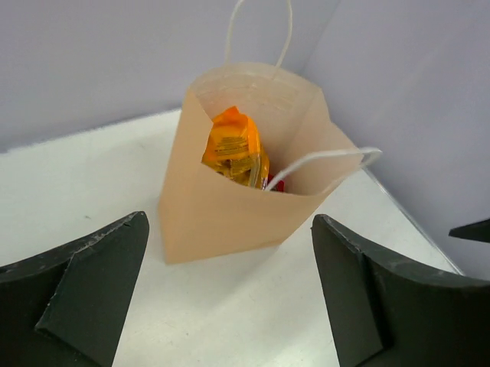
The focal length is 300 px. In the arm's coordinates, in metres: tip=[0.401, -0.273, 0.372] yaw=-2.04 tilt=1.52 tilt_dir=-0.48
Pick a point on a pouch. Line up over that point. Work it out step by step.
Pouch: at (236, 147)
Where the gripper would land: (164, 339)
Error right in the picture: about 0.041 m
Error up in the picture: about 0.187 m
Picture right, in the arm's axes = (cos(yaw), sin(yaw)) = (cos(-2.04), sin(-2.04)) = (-0.452, -0.892)
Picture up, in the arm's axes = (-sin(yaw), cos(yaw)) = (0.892, -0.452)
Move = error right * picture right + error up * picture up = 0.041 * (-0.452, -0.892) + 0.187 * (0.892, -0.452) = (0.148, -0.121) m
Goal = tip + move = (0.401, -0.273) + (0.148, -0.121) = (0.549, -0.394) m
Length of the move = sqrt(0.148^2 + (-0.121)^2) = 0.191 m
Lined up before moving (within 0.02 m)? 0.191 >= 0.02, so no
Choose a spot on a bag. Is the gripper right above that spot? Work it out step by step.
Bag: at (222, 219)
Where the gripper would land: (164, 339)
Error right in the picture: about 0.041 m
Error up in the picture: about 0.115 m
Picture right, in the arm's axes = (cos(yaw), sin(yaw)) = (cos(-2.04), sin(-2.04)) = (-0.452, -0.892)
Picture up, in the arm's axes = (-sin(yaw), cos(yaw)) = (0.892, -0.452)
Move = error right * picture right + error up * picture up = 0.041 * (-0.452, -0.892) + 0.115 * (0.892, -0.452) = (0.084, -0.089) m
Goal = tip + move = (0.401, -0.273) + (0.084, -0.089) = (0.485, -0.362) m
Length of the move = sqrt(0.084^2 + (-0.089)^2) = 0.122 m
Lined up (within 0.02 m)? 0.122 >= 0.02, so no
